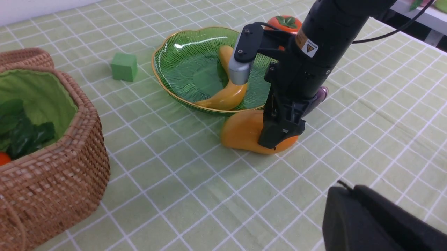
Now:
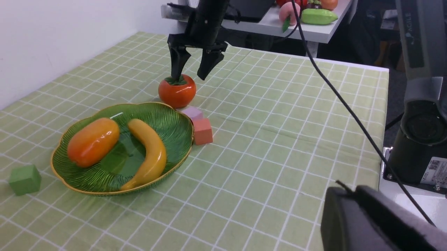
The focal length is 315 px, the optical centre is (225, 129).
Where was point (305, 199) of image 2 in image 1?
[385, 186]
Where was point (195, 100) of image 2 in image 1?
hidden
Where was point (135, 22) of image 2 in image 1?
out of view
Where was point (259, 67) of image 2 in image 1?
[374, 38]
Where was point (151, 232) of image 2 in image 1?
[223, 156]
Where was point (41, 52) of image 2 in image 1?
out of view
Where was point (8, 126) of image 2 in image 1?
[118, 14]
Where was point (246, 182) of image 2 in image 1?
[328, 147]
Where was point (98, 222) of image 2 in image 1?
[178, 129]
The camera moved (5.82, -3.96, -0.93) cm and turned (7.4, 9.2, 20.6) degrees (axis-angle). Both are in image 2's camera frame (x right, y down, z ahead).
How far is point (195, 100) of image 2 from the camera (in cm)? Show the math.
Match in image 1: hidden, so can't triangulate
Depth by eye ≈ 71.9 cm
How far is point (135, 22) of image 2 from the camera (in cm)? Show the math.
Match in image 1: out of view, so can't triangulate
Depth by eye ≈ 100.2 cm
